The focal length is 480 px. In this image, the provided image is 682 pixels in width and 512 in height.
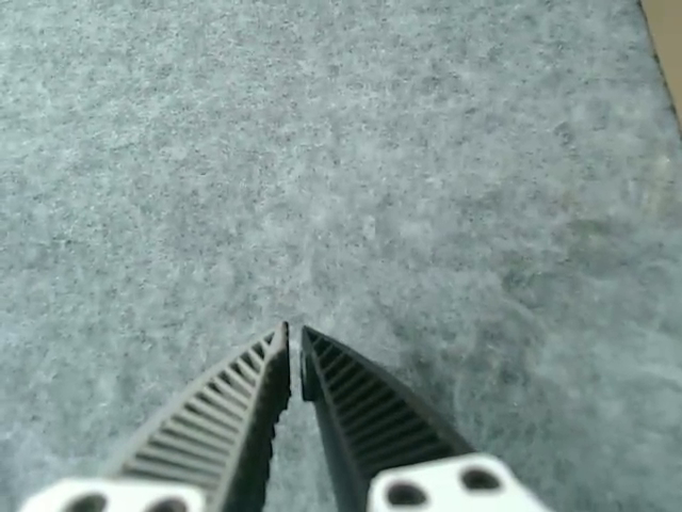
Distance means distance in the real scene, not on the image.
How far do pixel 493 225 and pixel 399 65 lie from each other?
0.301 ft

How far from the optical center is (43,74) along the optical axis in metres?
0.24

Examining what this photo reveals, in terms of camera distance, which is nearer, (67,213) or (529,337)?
(529,337)

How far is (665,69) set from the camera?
0.20m

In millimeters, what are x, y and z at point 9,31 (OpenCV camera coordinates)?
(-180, -122, 259)

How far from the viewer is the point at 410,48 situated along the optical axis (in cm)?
22.9

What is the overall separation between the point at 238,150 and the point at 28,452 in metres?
0.14

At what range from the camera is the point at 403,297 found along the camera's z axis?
18.0 cm

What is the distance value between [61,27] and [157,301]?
0.17 m

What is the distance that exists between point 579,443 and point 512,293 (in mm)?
53

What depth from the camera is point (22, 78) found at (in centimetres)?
24.4

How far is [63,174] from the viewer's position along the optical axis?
0.709 ft

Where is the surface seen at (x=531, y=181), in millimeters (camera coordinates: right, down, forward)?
(76, -30, 194)

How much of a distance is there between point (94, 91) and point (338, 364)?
0.662 feet

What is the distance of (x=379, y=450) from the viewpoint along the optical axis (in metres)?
0.08

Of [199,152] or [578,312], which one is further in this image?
[199,152]

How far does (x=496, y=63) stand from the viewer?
0.723 ft

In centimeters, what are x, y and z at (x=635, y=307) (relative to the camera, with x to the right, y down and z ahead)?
(10.4, 1.8, 17.1)

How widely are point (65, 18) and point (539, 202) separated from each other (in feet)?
0.85

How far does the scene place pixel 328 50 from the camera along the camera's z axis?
23.3cm

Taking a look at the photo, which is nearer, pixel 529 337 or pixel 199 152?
pixel 529 337
